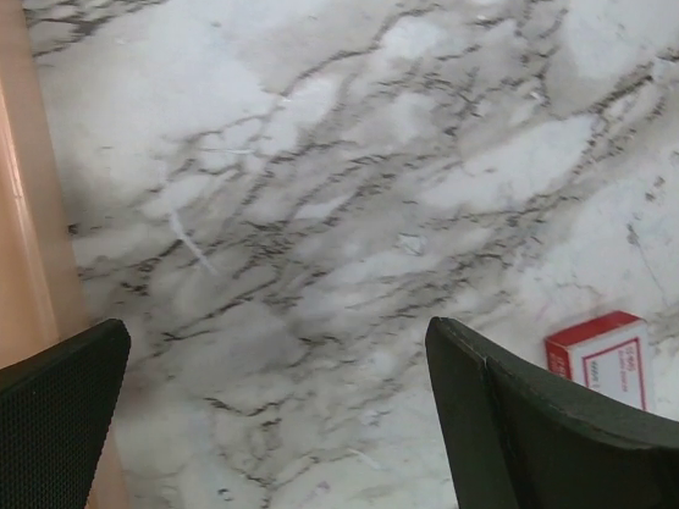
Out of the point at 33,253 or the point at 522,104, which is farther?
the point at 522,104

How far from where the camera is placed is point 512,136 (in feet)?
0.667

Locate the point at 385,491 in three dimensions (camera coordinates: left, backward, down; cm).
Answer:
(-1.8, -21.2, 9.5)

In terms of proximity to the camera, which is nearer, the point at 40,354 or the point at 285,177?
the point at 40,354

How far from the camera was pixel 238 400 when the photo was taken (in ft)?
0.616

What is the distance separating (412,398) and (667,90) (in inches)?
6.29

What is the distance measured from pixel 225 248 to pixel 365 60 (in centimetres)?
8.0

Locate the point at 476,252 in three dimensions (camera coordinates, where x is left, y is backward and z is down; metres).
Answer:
(-0.052, -0.207, -0.001)

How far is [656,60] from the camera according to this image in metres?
0.217

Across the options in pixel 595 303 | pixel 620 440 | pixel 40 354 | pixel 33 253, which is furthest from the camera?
pixel 595 303

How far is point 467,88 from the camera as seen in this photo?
195 mm

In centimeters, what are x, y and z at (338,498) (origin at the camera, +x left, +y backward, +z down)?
(0.0, -20.7, 9.6)

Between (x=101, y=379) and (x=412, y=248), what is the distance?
117mm

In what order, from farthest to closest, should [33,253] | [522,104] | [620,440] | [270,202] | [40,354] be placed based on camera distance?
1. [522,104]
2. [270,202]
3. [33,253]
4. [40,354]
5. [620,440]

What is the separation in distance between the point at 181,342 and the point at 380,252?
7.8 cm

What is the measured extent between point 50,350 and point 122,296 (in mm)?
60

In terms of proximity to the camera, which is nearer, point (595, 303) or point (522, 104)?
point (522, 104)

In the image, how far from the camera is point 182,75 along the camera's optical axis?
0.541 ft

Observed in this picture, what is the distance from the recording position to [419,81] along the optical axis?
0.189 m

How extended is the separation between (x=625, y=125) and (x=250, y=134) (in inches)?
5.88

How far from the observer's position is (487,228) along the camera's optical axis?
207 millimetres

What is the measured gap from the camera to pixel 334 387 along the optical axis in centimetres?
19.8

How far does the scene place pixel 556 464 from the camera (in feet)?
0.260
